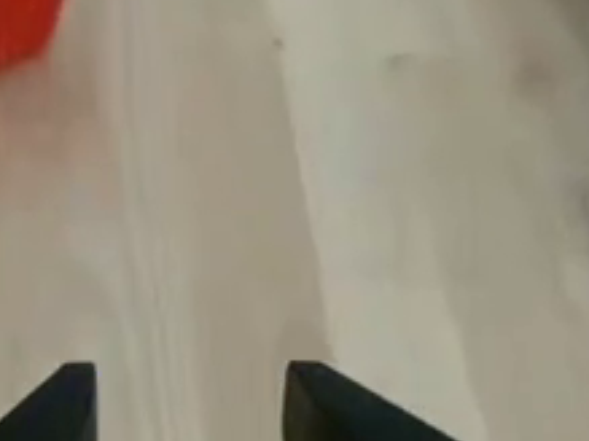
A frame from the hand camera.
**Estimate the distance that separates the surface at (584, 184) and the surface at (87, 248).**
20.1 cm

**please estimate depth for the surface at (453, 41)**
40.7 cm

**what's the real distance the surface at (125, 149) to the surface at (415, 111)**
12.3 cm

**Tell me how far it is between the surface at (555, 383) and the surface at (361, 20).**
17.6 cm

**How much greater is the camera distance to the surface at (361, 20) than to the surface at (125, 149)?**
7.0 cm

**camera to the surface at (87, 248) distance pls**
30.3 cm

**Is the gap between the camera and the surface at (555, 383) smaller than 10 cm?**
No

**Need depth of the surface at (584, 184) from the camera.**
37.7 cm

